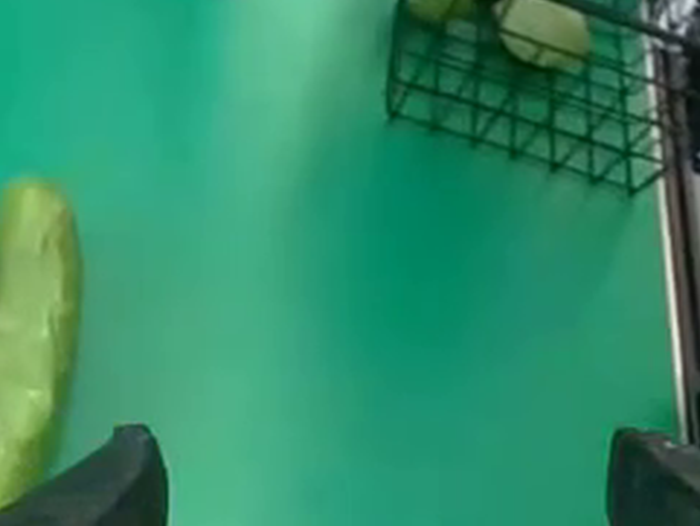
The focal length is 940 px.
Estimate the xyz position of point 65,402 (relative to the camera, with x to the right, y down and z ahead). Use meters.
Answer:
(-0.122, 0.060, 0.395)

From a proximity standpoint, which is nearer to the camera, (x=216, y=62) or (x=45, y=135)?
(x=45, y=135)

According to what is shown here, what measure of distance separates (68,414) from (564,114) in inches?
14.95

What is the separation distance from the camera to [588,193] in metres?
0.587

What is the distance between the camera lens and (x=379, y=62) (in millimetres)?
599

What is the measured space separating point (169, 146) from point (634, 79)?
1.135 ft

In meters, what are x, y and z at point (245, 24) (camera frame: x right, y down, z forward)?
(-0.065, -0.145, 0.580)

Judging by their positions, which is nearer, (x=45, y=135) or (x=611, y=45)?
(x=45, y=135)

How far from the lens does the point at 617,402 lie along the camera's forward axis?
1.622 feet

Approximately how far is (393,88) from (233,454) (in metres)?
0.268

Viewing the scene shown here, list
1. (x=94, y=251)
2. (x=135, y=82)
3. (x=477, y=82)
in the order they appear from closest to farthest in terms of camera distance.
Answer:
(x=94, y=251) → (x=135, y=82) → (x=477, y=82)

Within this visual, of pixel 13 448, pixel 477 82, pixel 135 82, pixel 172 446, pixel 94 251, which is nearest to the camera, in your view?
pixel 13 448

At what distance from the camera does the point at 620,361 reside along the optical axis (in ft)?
1.681

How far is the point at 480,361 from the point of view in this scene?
1.576 ft

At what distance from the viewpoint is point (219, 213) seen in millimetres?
486

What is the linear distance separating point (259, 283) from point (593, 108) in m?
0.289

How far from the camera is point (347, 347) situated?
0.459m

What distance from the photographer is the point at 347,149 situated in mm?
543

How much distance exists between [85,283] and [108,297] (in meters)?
0.013

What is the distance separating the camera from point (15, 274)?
1.252 feet

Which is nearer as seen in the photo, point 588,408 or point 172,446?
point 172,446

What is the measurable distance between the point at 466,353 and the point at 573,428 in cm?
6.5

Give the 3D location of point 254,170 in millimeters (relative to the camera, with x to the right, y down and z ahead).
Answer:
(-53, -50, 512)
